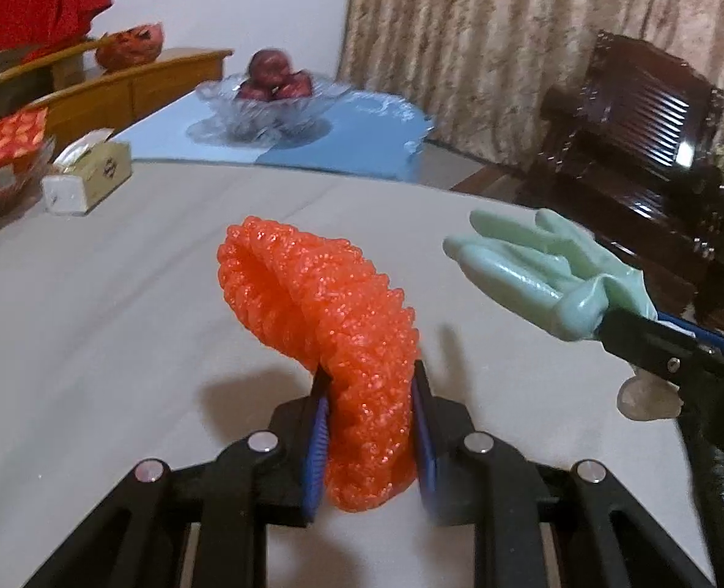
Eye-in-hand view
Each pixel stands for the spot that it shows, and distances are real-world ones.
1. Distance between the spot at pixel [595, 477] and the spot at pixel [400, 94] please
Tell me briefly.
Looks like 96.1 in.
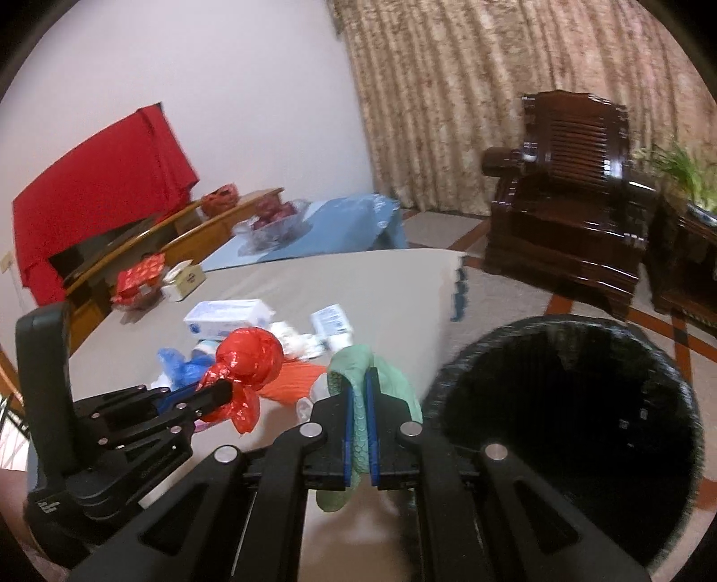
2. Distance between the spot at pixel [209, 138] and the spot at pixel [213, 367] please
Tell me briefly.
Looks like 74.9 in.
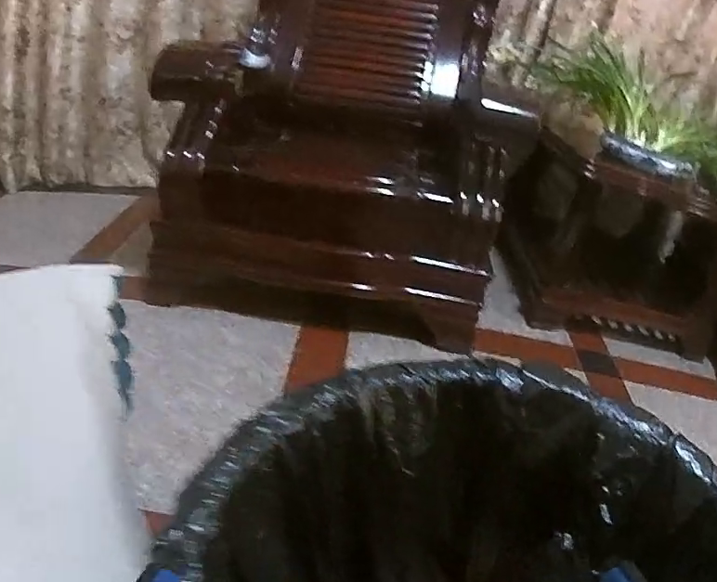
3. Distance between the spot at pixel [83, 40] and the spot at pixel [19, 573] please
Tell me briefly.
Looks like 84.2 in.
